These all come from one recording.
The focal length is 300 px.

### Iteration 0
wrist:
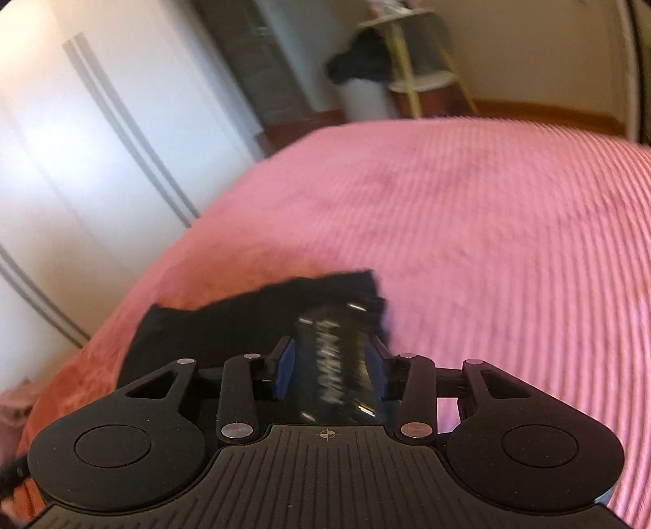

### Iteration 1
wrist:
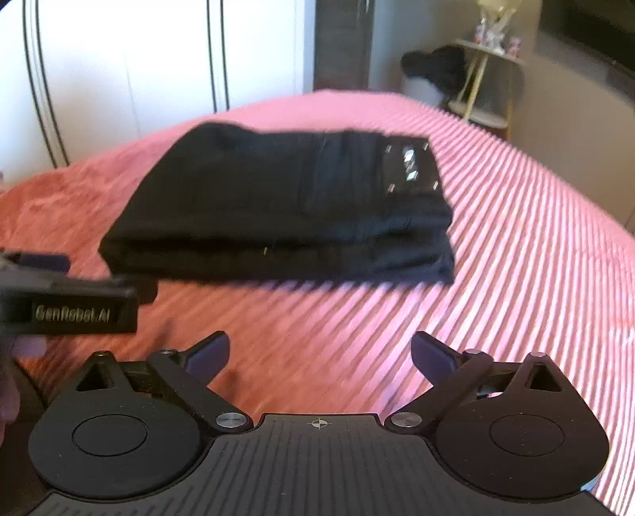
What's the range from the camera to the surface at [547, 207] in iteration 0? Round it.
0.27 meters

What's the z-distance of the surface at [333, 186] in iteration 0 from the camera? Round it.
0.48 meters

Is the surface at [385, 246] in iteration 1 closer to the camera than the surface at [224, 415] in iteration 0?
nope

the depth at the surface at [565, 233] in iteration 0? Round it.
0.24 meters

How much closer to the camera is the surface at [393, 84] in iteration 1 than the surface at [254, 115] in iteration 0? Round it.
0.72 meters

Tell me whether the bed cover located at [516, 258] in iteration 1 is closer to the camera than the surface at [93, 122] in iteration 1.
yep

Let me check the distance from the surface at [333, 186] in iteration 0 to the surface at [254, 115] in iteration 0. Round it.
3.02 meters

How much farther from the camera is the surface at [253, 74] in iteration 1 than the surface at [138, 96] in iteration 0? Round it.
0.22 meters

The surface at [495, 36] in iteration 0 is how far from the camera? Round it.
1.11 meters

